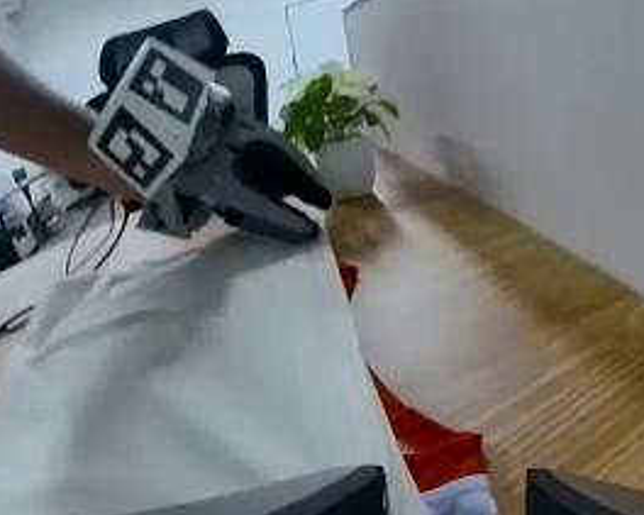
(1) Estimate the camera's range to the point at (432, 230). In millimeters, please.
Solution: About 320 mm.
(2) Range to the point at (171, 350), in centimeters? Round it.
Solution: Depth: 22 cm.
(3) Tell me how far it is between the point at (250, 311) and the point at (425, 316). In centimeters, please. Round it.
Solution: Best guess: 11 cm.
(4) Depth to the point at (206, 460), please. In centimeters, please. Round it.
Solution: Close to 16 cm.
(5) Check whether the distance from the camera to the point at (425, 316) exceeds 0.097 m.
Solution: Yes
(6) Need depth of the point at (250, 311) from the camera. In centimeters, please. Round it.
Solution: Depth: 22 cm.
